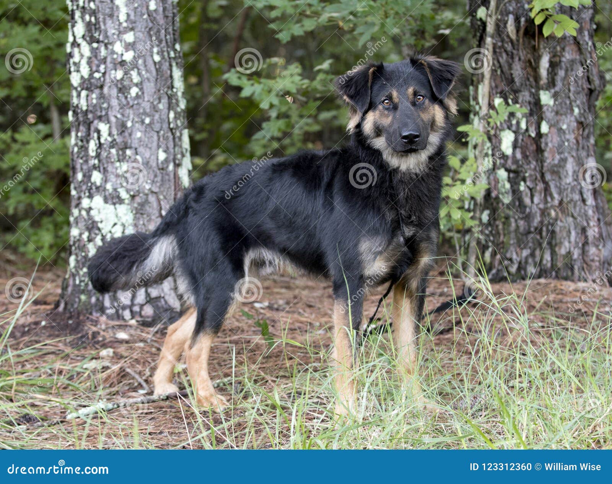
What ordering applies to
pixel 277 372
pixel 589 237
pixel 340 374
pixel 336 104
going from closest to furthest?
pixel 340 374
pixel 277 372
pixel 589 237
pixel 336 104

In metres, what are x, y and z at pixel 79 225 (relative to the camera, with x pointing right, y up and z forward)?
(-1.76, 0.13, 9.11)

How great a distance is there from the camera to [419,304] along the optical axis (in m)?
7.05

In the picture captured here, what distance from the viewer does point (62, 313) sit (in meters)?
9.22

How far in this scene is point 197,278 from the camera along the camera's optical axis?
770cm

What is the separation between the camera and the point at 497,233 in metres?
9.70

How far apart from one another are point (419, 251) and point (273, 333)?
257 centimetres

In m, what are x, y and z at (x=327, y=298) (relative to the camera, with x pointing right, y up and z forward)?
(0.21, -0.55, 11.37)

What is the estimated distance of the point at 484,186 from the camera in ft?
27.8

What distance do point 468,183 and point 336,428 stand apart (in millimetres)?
3827

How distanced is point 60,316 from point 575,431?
198 inches

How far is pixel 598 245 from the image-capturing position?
9422mm

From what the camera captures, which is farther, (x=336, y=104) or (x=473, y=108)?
(x=336, y=104)

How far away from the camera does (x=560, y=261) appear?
9.48 m

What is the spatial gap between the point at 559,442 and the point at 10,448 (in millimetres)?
2535

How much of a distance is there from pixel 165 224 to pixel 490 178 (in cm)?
305

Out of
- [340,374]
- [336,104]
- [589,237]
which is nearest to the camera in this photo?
[340,374]

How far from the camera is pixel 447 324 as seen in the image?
8.96 meters

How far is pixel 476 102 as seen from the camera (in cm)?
994

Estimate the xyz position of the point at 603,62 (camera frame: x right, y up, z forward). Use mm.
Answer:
(3258, 1971, 12805)

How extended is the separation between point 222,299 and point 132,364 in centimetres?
112

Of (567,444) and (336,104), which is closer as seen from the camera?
(567,444)

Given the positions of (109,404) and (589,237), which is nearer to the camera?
(109,404)
